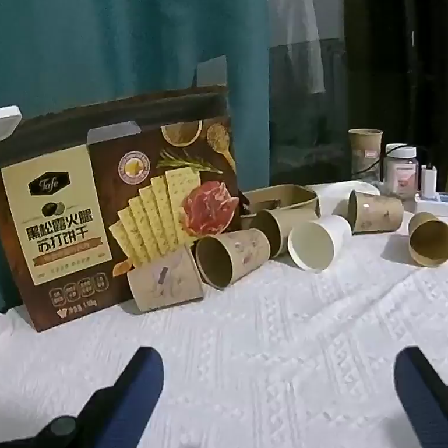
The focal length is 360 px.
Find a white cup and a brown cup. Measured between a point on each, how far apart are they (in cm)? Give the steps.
White cup: pixel (315, 243), depth ≈ 49.5 cm
Brown cup: pixel (224, 256), depth ≈ 48.7 cm
Gap across the image ≈ 12.6 cm
Depth gap = 49.5 - 48.7 = 0.8 cm
Distance = √(gap across the image² + depth gap²) = √(12.6² + 0.8²) = 12.6 cm
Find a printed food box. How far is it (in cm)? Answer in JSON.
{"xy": [95, 191], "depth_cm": 38.4}
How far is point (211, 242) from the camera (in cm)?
47.7
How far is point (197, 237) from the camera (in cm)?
49.3
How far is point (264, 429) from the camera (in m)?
0.274
